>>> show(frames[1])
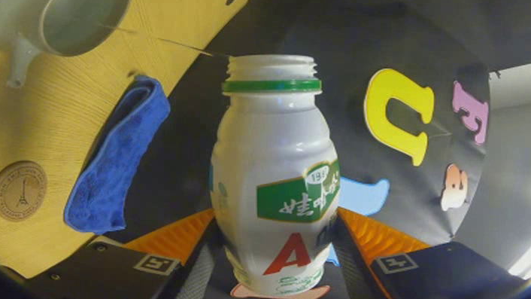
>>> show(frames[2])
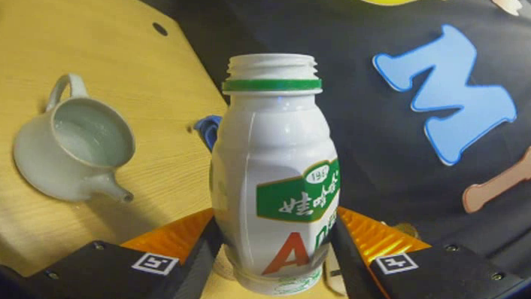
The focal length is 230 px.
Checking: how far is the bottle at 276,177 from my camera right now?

About 9.0 cm.

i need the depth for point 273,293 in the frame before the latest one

About 12.2 cm.

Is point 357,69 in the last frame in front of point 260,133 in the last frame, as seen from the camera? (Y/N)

N.

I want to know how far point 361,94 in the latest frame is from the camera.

About 46.8 cm.

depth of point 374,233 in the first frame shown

About 10.2 cm.

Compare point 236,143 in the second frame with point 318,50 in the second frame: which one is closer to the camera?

Point 236,143 in the second frame.

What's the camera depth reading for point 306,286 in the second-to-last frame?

About 12.5 cm.

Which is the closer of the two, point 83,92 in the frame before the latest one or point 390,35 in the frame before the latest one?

Point 83,92 in the frame before the latest one.

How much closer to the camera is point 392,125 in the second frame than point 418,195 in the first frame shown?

14.9 cm.

